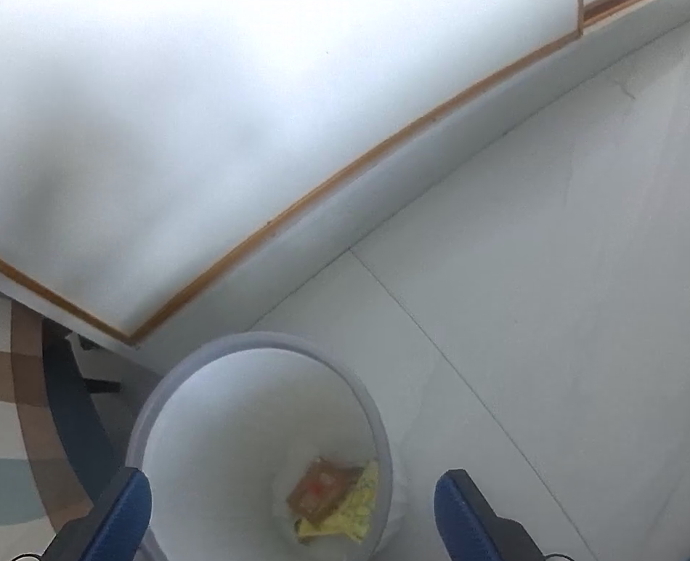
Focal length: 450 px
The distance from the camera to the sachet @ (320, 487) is 39.4cm.
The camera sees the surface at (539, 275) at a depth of 48.8cm.
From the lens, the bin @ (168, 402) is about 29.6cm away.
